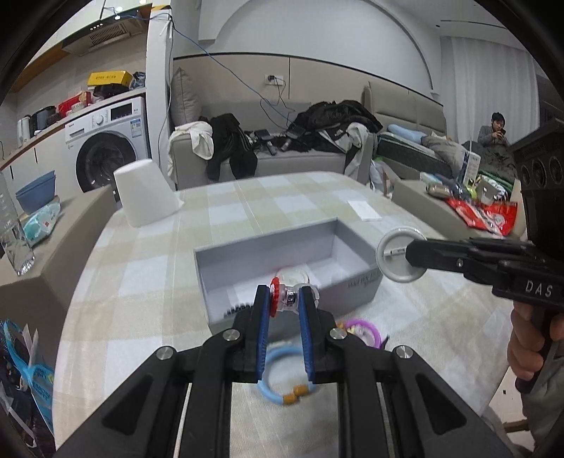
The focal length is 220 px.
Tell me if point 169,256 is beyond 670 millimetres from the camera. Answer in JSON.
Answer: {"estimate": false}
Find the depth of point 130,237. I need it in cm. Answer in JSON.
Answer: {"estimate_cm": 34.3}
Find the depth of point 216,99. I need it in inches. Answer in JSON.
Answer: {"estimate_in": 56.2}
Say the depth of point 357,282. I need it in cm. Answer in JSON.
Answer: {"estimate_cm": 19.7}
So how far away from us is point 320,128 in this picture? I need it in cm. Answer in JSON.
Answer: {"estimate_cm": 136.3}
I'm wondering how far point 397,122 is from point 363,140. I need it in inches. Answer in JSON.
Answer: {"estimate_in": 50.2}
